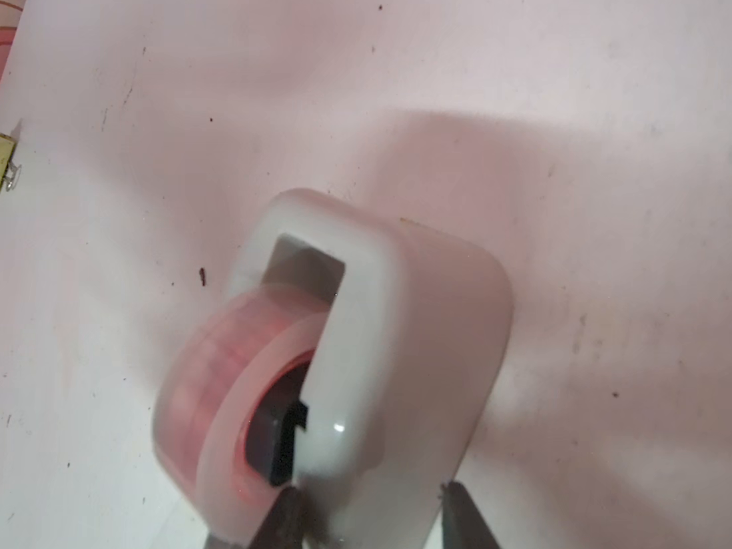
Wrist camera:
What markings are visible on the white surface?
The white surface is marked with scattered small dark specks and smudges.
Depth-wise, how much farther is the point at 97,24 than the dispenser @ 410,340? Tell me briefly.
Relative to the dispenser @ 410,340, the point at 97,24 is further back by 27.4 cm.
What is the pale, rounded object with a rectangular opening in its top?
It is a tape dispenser.
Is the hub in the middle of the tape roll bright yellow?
No, the hub in the middle of the tape roll is black.
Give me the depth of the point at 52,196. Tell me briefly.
From the lens, the point at 52,196 is about 34.7 cm away.
